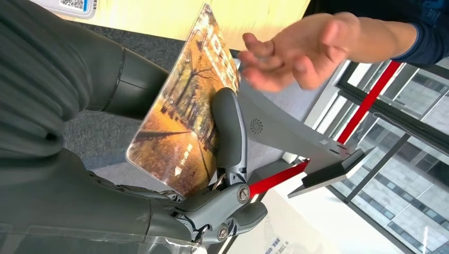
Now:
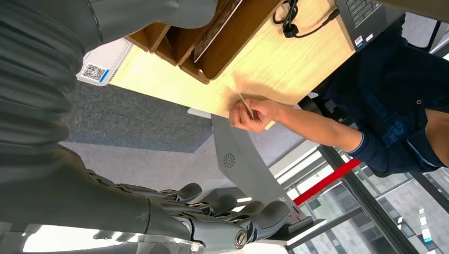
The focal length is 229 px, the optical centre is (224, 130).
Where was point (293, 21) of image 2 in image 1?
out of view
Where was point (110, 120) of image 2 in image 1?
[130, 133]
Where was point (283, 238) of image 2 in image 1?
[339, 175]
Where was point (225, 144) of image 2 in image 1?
[246, 112]
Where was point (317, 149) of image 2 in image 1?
[339, 94]
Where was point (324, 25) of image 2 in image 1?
out of view
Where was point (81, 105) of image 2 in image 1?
[98, 126]
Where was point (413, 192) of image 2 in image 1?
out of view
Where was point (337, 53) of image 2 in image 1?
out of view
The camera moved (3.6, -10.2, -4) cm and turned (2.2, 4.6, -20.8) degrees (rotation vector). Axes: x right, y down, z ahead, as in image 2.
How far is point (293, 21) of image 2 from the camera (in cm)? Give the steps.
Same point in image 1: out of view, so can't triangulate
Estimated depth ~ 34.9 cm
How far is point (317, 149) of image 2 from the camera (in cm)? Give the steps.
Same point in image 1: (339, 94)
Lens distortion: small
Without the rotation = (339, 94) rotated by (-2.2, -4.6, 20.8) degrees = (320, 142)
Parallax in y = 142 - 149 = -7 px, too small to triangulate
Estimated depth ~ 329.7 cm
